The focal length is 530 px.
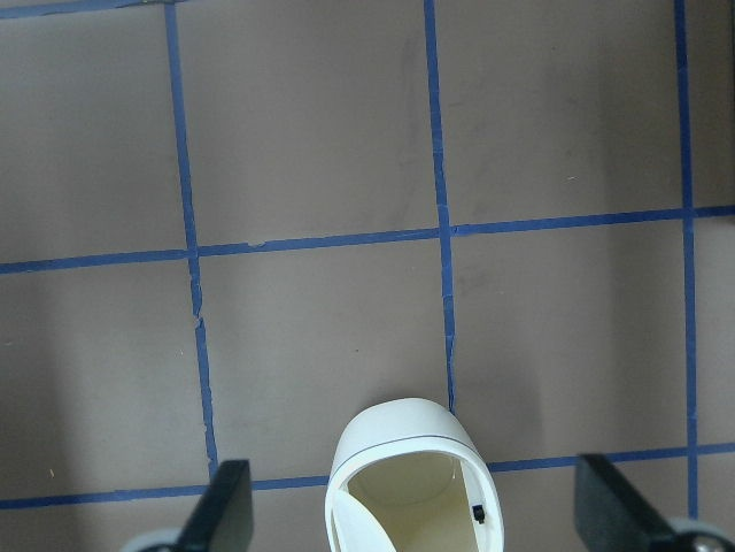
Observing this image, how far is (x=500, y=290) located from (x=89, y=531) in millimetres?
477

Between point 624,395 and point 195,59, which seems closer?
point 195,59

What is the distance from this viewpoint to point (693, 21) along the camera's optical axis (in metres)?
0.486

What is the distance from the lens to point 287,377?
1.702ft

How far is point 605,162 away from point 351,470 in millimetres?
359

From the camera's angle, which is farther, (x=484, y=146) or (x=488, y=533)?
(x=484, y=146)

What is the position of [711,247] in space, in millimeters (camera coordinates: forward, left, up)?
(508, -323, 24)

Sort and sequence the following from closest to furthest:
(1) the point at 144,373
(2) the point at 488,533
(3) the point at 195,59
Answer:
(2) the point at 488,533 < (3) the point at 195,59 < (1) the point at 144,373

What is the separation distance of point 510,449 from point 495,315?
136 mm

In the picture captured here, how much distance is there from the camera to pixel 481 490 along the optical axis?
1.281 ft

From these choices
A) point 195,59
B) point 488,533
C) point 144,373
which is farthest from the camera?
point 144,373

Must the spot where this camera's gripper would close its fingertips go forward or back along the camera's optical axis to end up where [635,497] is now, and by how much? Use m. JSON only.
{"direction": "back", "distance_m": 0.040}

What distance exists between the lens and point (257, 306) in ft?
1.676

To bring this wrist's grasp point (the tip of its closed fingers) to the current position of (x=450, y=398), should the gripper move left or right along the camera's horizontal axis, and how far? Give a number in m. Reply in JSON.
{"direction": "right", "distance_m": 0.064}

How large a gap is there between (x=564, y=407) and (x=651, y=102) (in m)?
0.301

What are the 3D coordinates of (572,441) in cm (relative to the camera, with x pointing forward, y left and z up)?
(52.7, -19.7, -16.7)

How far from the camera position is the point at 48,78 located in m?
0.486

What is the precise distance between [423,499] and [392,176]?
1.038 ft

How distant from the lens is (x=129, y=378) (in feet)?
1.698

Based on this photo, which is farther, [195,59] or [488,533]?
[195,59]

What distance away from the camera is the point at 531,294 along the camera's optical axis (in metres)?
0.512

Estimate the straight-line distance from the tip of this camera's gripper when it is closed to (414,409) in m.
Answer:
0.300

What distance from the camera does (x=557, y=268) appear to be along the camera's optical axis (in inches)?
20.04

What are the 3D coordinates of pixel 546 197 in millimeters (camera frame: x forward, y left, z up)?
(502, -162, 71)

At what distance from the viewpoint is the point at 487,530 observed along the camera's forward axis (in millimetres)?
393

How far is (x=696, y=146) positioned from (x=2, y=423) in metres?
0.722

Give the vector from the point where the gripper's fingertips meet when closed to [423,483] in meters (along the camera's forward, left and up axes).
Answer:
(0.361, -0.037, -0.147)
